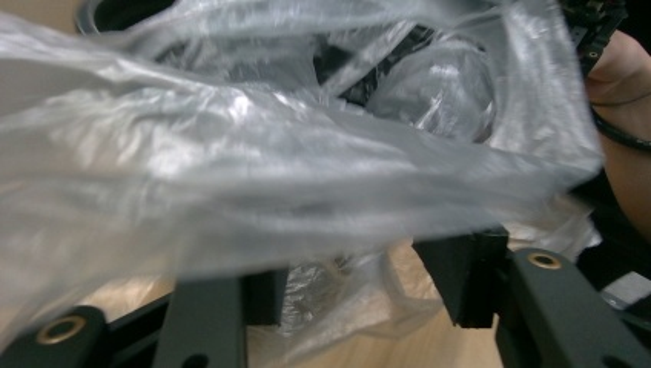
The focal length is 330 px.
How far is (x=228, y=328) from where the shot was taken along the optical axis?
5.5cm

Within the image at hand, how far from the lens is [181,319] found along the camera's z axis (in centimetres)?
5.5

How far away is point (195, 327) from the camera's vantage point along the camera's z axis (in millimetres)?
54

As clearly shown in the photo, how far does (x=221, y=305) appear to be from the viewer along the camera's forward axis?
5.9cm

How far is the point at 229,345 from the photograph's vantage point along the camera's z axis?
0.052 metres
